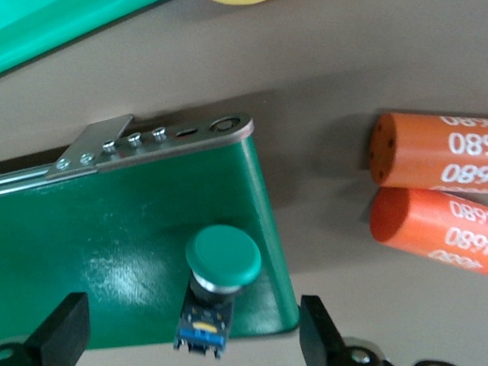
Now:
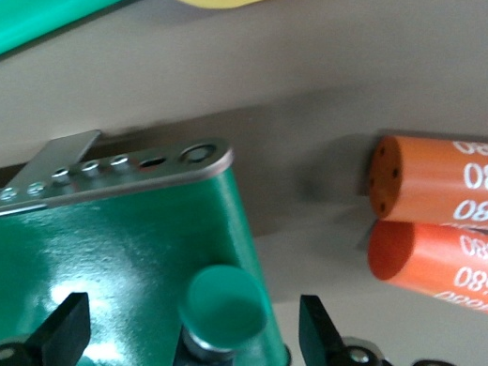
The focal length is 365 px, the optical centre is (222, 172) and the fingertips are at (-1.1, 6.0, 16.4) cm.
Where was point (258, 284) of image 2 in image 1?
[273, 242]
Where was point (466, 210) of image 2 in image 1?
[452, 173]
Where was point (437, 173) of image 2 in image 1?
[426, 142]
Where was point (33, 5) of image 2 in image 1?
[84, 5]
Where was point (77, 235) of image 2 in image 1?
[119, 197]
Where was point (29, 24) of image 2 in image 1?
[82, 21]
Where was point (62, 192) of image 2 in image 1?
[110, 159]
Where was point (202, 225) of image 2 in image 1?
[226, 185]
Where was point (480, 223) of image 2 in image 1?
[465, 186]
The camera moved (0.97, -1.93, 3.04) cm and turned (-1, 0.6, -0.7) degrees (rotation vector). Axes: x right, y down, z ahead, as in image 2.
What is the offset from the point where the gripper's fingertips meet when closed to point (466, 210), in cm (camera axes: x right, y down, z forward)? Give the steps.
Same point in image 1: (452, 173)
Lens distortion: small
Without the rotation = (452, 173) rotated by (1, -0.6, 0.7) degrees = (447, 169)
Parallax in y = 169 − 210 = -41 px
Pixels from centre = 169 − 172 = -3 px
Depth = (focal length × move down − pixels from centre × move ahead) ÷ parallax = (365 × (-1.93) − (-3) × 3.04) ÷ (-41) = (-704.45 − (-9.12)) ÷ (-41) = -695.33 ÷ (-41) = 17.0 cm
Right of the camera ≈ 11.6 cm
Down from the camera ≈ 1.8 cm
Offset = (right, down, depth) − fingertips = (11.6, 1.8, 17.0) − (-1.1, 6.0, 16.4) = (12.7, -4.2, 0.6) cm
Between the fingers? no
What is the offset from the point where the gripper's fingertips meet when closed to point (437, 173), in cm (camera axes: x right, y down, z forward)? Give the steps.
Same point in image 1: (426, 142)
Lens distortion: small
Without the rotation = (426, 142) rotated by (1, -0.6, 0.7) degrees = (422, 138)
Parallax in y = 138 − 173 = -35 px
Pixels from centre = 138 − 172 = -34 px
Depth = (focal length × move down − pixels from centre × move ahead) ÷ parallax = (365 × (-1.93) − (-34) × 3.04) ÷ (-35) = (-704.45 − (-103.36)) ÷ (-35) = -601.09 ÷ (-35) = 17.2 cm
Right of the camera ≈ 10.3 cm
Down from the camera ≈ 0.0 cm
Offset = (right, down, depth) − fingertips = (10.3, 0.0, 17.2) − (-1.1, 6.0, 16.4) = (11.4, -6.0, 0.8) cm
Between the fingers? no
